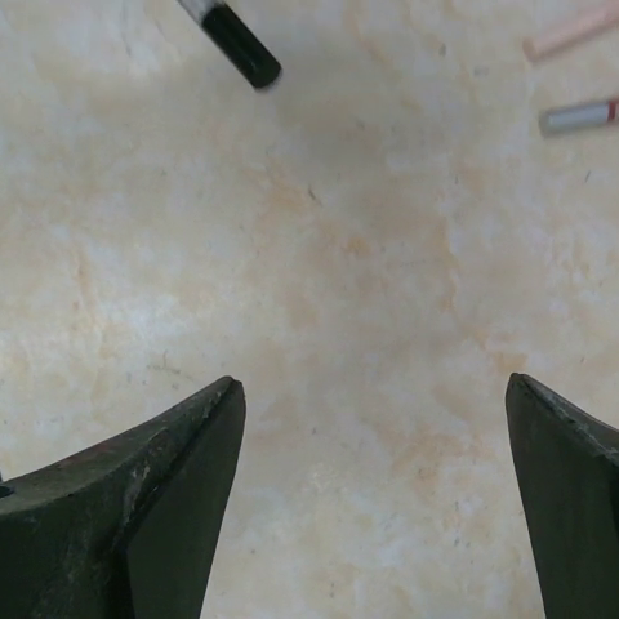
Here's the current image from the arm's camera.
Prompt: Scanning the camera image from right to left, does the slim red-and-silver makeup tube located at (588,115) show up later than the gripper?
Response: no

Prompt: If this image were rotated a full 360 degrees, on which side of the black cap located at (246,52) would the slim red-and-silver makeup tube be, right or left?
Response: right

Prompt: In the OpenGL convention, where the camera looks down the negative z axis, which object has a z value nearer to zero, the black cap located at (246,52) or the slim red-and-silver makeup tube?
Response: the black cap

